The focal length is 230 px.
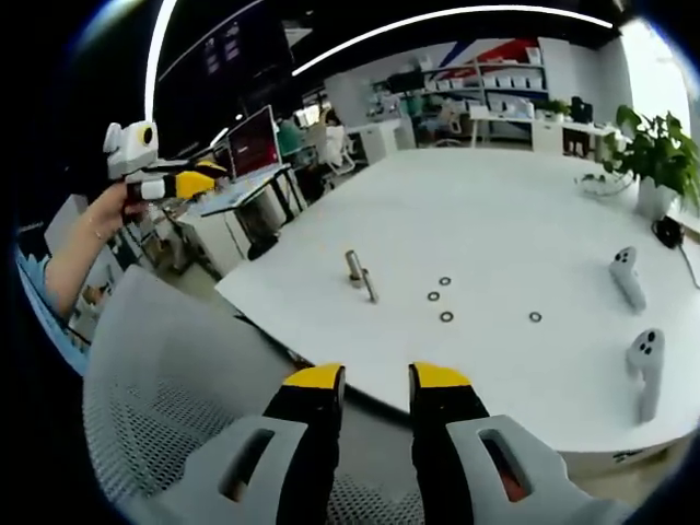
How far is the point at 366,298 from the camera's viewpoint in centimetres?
39.3

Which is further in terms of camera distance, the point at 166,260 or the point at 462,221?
the point at 166,260

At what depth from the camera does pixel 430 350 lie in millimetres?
282

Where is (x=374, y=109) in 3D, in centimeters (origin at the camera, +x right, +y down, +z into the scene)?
(19.7, -379.9, 484.9)

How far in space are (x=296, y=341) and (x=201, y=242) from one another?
6.920 ft

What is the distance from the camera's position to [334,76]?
4707 mm

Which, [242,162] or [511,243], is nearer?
[511,243]

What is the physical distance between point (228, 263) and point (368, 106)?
5215 mm

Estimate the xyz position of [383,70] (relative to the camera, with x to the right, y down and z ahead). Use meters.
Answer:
(0.407, -4.708, 4.210)

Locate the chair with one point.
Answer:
[164,394]

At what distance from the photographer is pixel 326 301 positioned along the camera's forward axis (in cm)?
41.3

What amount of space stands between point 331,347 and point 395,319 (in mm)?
104

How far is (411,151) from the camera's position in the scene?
1.183 metres

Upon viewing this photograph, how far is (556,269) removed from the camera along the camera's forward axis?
307mm

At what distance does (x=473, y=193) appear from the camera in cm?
59.9

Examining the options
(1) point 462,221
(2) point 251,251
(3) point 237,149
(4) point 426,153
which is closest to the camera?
(1) point 462,221

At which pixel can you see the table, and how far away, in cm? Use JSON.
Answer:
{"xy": [525, 219], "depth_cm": 44.0}

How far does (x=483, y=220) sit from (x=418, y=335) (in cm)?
33.0

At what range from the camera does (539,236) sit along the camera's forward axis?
38.2cm
